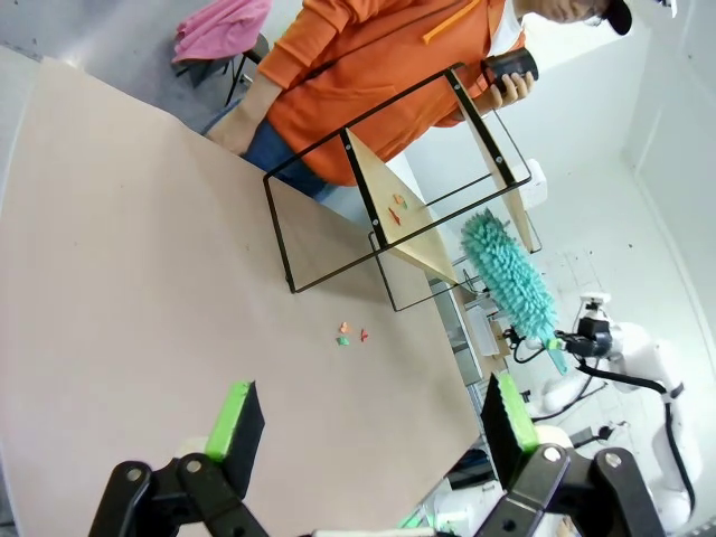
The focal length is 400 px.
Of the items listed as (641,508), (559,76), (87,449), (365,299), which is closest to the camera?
(641,508)

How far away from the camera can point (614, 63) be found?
2.347 m

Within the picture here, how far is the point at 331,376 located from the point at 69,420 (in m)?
0.389

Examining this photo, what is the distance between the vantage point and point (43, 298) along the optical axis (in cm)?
24.2

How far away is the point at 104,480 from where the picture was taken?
0.226 meters

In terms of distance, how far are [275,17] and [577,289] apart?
3.539 metres

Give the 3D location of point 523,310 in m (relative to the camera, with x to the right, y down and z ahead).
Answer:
(0.292, 0.040, 0.712)

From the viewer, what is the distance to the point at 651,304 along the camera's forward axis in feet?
10.297

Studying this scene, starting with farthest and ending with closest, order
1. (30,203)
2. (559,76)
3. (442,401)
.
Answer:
(559,76), (442,401), (30,203)

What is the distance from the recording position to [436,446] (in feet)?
2.651

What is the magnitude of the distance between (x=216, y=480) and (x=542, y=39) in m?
2.810

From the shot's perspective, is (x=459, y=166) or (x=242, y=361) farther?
(x=459, y=166)

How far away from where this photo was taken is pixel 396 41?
64.1 cm

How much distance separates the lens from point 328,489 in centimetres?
44.6

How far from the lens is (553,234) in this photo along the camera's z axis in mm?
3916

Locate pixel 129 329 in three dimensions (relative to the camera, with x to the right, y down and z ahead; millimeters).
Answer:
(-207, 36, 311)

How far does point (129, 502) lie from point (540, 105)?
3407 mm

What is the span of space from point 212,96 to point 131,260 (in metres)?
2.324

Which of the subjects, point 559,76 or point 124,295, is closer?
point 124,295

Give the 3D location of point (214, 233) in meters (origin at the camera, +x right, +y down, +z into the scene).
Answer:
(-0.190, -0.070, 0.479)

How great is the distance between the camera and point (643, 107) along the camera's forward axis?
2750mm

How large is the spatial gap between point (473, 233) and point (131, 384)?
1.952ft

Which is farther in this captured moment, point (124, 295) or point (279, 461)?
point (279, 461)
